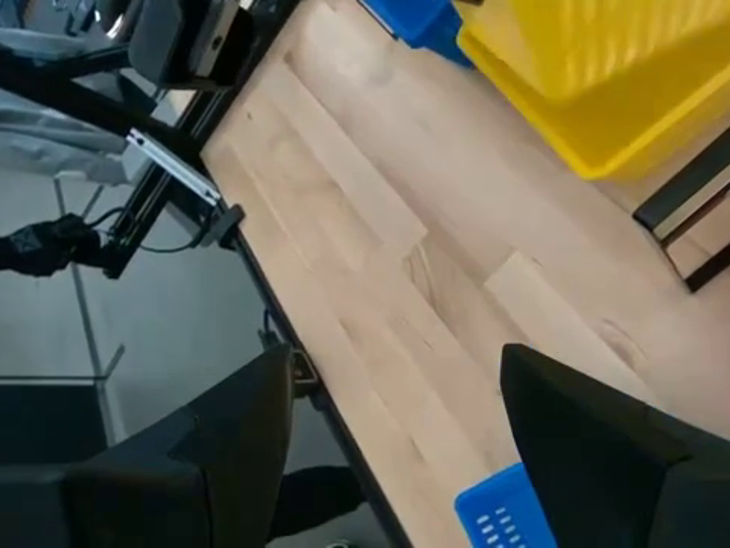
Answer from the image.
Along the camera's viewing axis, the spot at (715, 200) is 0.22 meters out.
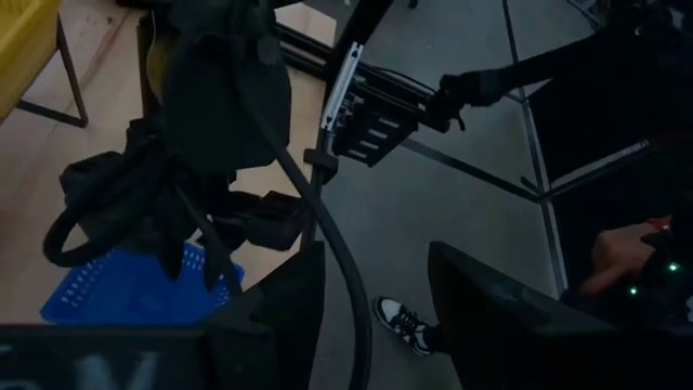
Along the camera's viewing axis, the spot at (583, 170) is 2.17 meters out.
